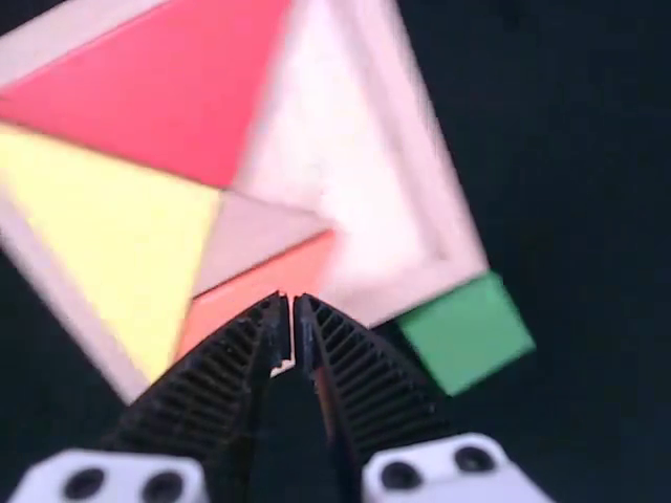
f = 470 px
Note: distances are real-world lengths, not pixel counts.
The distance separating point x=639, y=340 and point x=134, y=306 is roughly 19 cm.
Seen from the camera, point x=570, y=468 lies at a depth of 21 cm.
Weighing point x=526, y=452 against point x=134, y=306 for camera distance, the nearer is point x=134, y=306.
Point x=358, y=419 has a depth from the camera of 9 cm.
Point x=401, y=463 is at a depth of 8 cm.
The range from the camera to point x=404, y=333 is 16 cm.
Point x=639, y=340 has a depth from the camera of 19 cm.
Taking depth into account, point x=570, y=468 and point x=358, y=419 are 17 cm apart.
